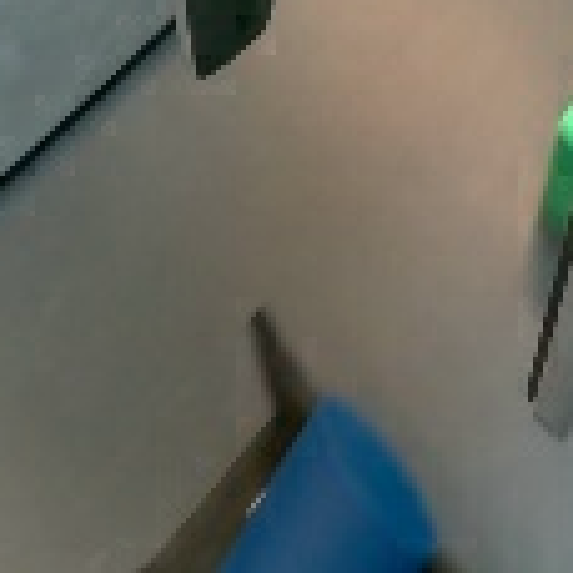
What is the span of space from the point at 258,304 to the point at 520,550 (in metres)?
0.142

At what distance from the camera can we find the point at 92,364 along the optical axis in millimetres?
365

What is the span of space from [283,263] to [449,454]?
0.339ft

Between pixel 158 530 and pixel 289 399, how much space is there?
3.16 inches

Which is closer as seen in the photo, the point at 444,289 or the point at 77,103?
the point at 444,289

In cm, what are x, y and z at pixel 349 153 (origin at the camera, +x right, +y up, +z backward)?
(3.2, 4.9, -39.2)

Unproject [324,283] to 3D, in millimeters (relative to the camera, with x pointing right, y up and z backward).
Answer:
(18, 1, -366)

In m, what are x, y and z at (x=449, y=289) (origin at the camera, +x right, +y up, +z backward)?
(0.075, -0.001, -0.357)

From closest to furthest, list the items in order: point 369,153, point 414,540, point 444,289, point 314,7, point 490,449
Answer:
1. point 414,540
2. point 490,449
3. point 444,289
4. point 369,153
5. point 314,7

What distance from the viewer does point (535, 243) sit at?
1.183 ft

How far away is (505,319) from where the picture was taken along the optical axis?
13.72 inches

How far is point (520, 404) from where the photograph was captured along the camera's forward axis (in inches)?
13.11

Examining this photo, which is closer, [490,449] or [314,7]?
[490,449]

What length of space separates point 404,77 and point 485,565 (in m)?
0.191

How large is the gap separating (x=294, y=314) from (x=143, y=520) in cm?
9.5

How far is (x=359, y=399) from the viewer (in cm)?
34.3

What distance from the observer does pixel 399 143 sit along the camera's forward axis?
1.280 feet

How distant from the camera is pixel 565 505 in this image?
1.032 ft

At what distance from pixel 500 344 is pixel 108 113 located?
21.9cm

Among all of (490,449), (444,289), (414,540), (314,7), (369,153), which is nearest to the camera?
(414,540)

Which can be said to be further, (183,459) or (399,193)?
(399,193)

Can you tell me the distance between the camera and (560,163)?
336 mm

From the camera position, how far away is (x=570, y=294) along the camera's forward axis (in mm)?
111
